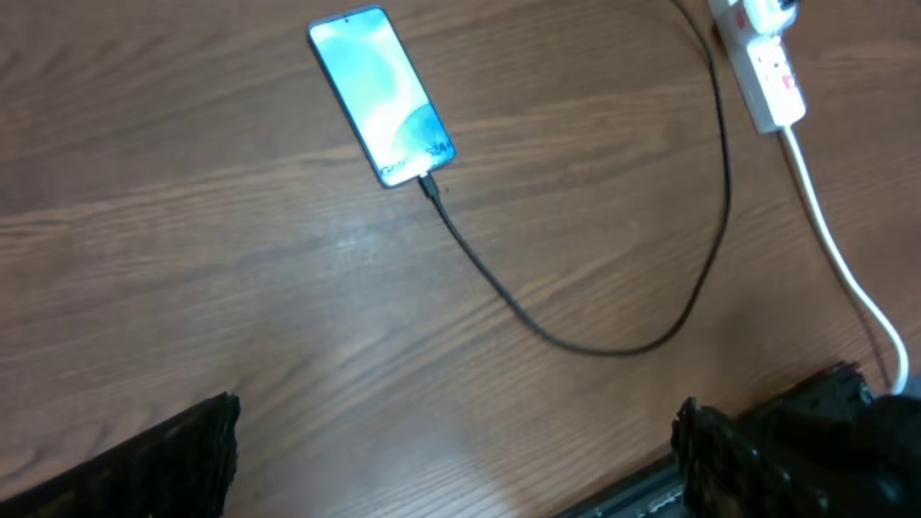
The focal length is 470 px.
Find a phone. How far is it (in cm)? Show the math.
Pixel: (397, 127)
Edge pixels: (346, 110), (416, 74)
Size in pixels = √((416 − 346)² + (110 − 74)²) = 79 px
Actual size ≈ 7.3 cm
Distance = focal length × actual size / size in pixels = 470 × 7.3 / 79 = 43.4 cm
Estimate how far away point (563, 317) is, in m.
0.45
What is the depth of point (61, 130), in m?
0.35
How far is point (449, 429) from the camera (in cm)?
40.1
